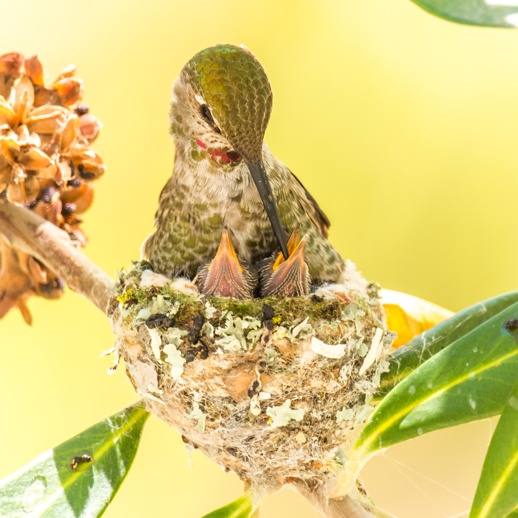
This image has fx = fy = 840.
**How far apart are the brown dried seed pod seen at 46,119 and the hummingbird seen at 232,177 in real space, point to point, in cm? Digits only.**
3.0

**Along the viewing direction, how far away is the brown dried seed pod seen at 46,119, in cm? Digits only.**
12.7

**Need the closer of point 507,317 and point 74,176 to the camera.**
point 507,317

**At what distance from the camera does the hummingbird seen at 232,177 appear, in cm? Digits only.**
13.5

**Let me know the depth of point 256,322. Measure in cm. Digits only.**
12.3

